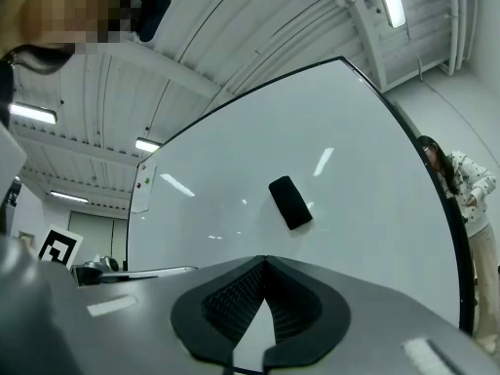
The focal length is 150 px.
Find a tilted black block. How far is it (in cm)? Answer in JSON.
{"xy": [290, 202], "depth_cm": 29.4}
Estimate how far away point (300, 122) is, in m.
0.36
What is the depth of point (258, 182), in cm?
35.7
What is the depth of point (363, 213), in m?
0.26
